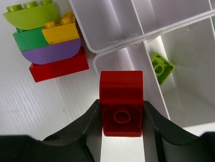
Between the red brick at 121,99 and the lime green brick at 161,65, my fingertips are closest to the red brick.
